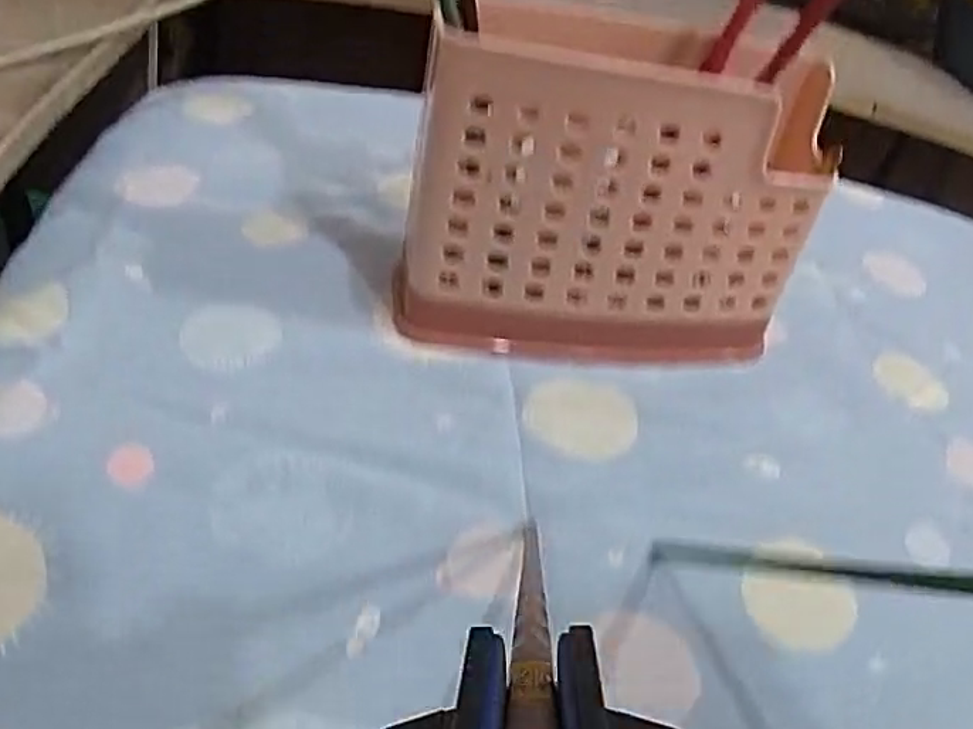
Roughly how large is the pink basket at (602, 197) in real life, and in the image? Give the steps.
Physical span ≈ 15.7 cm
Edges: (596, 357), (645, 23)
Span in the image = √((645 − 596)² + (357 − 23)²) = 338 px
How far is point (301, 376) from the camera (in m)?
0.364
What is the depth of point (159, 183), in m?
0.440
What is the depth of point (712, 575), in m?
0.335
